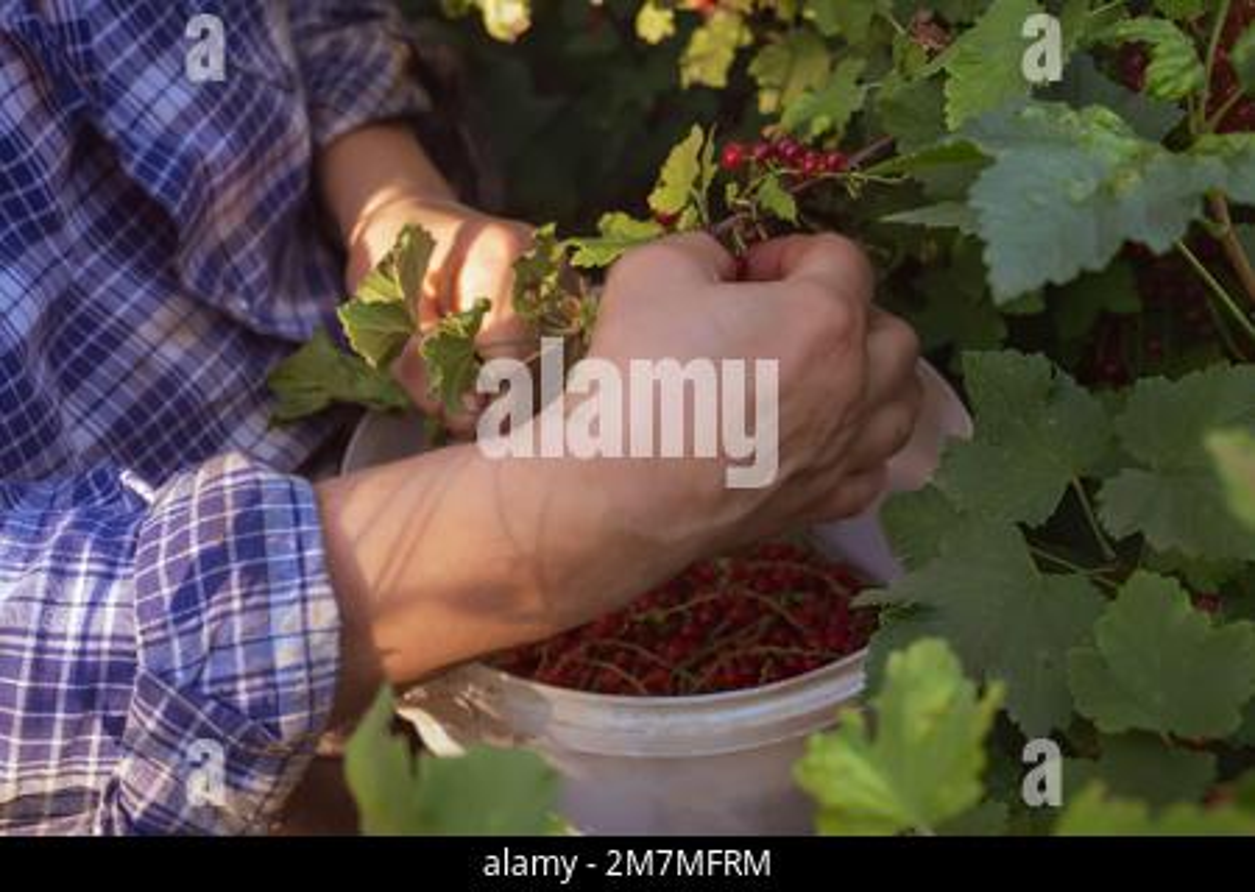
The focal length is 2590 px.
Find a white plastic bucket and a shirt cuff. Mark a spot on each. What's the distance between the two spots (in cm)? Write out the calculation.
White plastic bucket: pixel (667, 731), depth ≈ 106.7 cm
Shirt cuff: pixel (224, 653), depth ≈ 100.1 cm
Difference in the image plane ≈ 17.7 cm
Depth difference = 106.7 - 100.1 = 6.6 cm
Distance = sqrt(difference in the image plane^2 + depth difference^2) = sqrt(17.7^2 + 6.6^2) = 18.9 cm
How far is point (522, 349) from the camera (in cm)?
108.2
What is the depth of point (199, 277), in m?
1.196
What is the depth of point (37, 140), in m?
1.129
